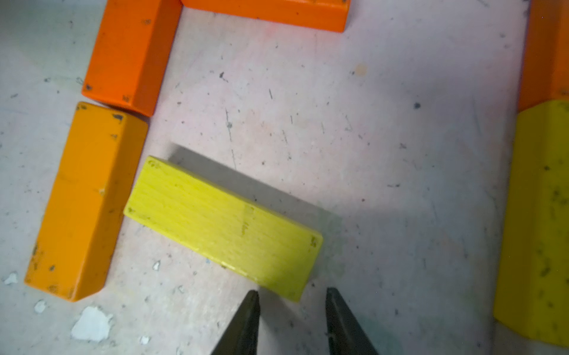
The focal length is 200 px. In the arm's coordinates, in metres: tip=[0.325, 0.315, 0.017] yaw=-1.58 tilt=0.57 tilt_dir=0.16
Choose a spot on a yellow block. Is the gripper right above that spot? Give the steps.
Yellow block: at (221, 227)
Spot straight below the gripper: (288, 297)
Error right in the image: about -0.028 m
Error up in the image: about 0.032 m
Image right, in the arm's axes = (cos(yaw), sin(yaw)) = (cos(-1.58), sin(-1.58)) = (-0.009, -1.000)
Image up, in the arm's axes = (-sin(yaw), cos(yaw)) = (1.000, -0.009)
Move = error right * image right + error up * image up = -0.028 * (-0.009, -1.000) + 0.032 * (1.000, -0.009) = (0.032, 0.028) m
New position = tip + move = (0.325, 0.315) + (0.032, 0.028) = (0.357, 0.343) m
Distance to move = sqrt(0.032^2 + 0.028^2) = 0.043 m
Lined up (within 0.02 m)? 0.043 >= 0.02, so no
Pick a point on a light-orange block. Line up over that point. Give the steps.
Light-orange block: at (86, 200)
Spot straight below the gripper: (288, 297)
Error right in the image: about -0.097 m
Error up in the image: about 0.043 m
Image right, in the arm's axes = (cos(yaw), sin(yaw)) = (cos(-1.58), sin(-1.58)) = (-0.009, -1.000)
Image up, in the arm's axes = (-sin(yaw), cos(yaw)) = (1.000, -0.009)
Move = error right * image right + error up * image up = -0.097 * (-0.009, -1.000) + 0.043 * (1.000, -0.009) = (0.044, 0.097) m
New position = tip + move = (0.325, 0.315) + (0.044, 0.097) = (0.369, 0.412) m
Distance to move = sqrt(0.044^2 + 0.097^2) = 0.107 m
Already lined up (within 0.02 m)? 0.107 >= 0.02, so no
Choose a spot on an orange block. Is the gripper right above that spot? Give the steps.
Orange block: at (132, 52)
Spot straight below the gripper: (288, 297)
Error right in the image: about -0.076 m
Error up in the image: about 0.110 m
Image right, in the arm's axes = (cos(yaw), sin(yaw)) = (cos(-1.58), sin(-1.58)) = (-0.009, -1.000)
Image up, in the arm's axes = (-sin(yaw), cos(yaw)) = (1.000, -0.009)
Move = error right * image right + error up * image up = -0.076 * (-0.009, -1.000) + 0.110 * (1.000, -0.009) = (0.111, 0.075) m
New position = tip + move = (0.325, 0.315) + (0.111, 0.075) = (0.436, 0.390) m
Distance to move = sqrt(0.111^2 + 0.075^2) = 0.134 m
Lined up (within 0.02 m)? 0.134 >= 0.02, so no
